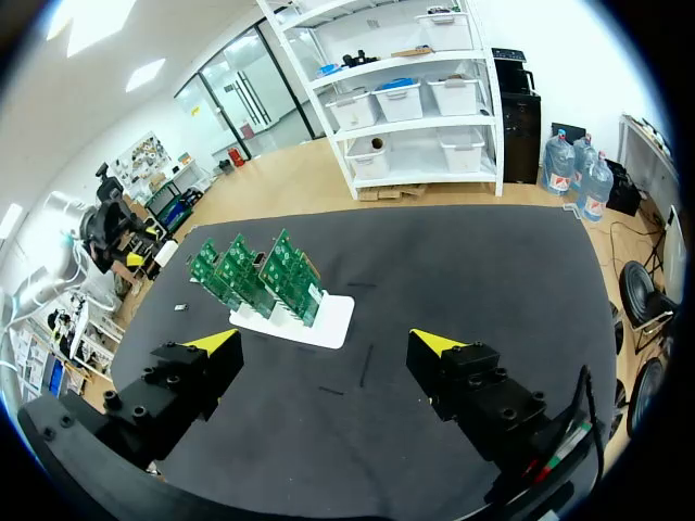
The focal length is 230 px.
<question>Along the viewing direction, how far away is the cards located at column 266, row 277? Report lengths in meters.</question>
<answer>0.22</answer>
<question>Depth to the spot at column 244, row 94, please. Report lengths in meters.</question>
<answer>3.04</answer>
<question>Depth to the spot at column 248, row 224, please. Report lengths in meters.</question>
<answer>0.62</answer>
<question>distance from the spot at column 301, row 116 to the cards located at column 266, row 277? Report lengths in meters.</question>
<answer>3.77</answer>
